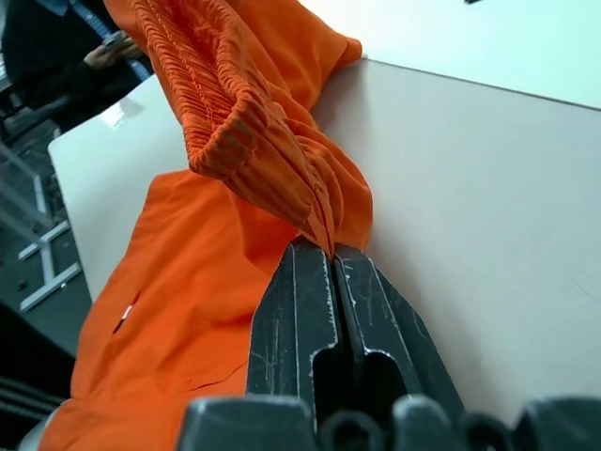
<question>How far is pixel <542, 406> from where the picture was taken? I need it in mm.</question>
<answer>Roughly 46 mm from the viewpoint.</answer>
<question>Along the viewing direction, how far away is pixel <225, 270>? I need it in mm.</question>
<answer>Pixel <225, 270> sits about 248 mm away.</answer>
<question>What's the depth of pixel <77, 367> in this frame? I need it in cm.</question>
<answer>That's 24.1 cm.</answer>
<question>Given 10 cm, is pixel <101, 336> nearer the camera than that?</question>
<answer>no</answer>
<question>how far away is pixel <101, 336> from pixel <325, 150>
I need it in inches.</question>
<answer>I'd say 8.8 in.</answer>
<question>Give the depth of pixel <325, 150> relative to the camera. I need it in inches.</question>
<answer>Roughly 4.1 in.</answer>
